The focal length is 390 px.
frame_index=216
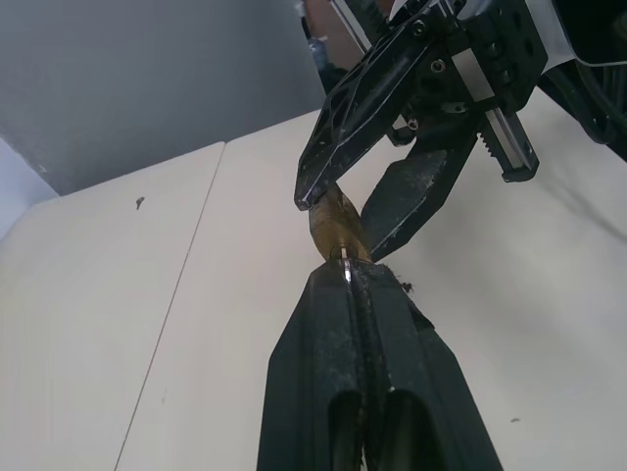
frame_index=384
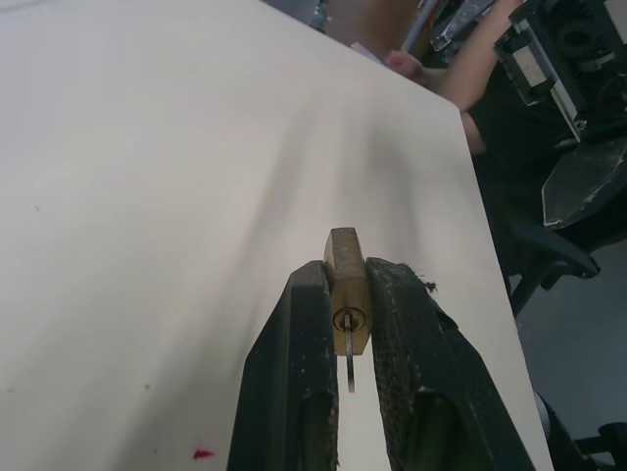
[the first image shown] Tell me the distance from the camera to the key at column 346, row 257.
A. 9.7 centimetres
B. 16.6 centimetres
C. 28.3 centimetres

A

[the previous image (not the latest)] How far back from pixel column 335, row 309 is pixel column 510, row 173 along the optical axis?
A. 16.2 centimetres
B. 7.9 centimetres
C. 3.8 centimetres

B

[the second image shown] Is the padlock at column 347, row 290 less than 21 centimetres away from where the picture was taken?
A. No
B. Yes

B

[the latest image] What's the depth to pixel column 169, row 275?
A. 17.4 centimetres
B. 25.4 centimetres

A

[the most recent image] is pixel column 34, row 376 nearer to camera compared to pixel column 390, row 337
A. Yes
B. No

B

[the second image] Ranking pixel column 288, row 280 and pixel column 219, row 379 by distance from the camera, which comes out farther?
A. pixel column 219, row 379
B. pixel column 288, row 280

A

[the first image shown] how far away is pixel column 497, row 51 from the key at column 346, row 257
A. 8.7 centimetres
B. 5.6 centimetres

A

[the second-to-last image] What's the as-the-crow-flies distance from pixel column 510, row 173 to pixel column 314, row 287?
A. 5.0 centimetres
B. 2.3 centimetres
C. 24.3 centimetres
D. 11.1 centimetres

D

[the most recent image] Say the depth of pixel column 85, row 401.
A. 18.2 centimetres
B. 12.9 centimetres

B

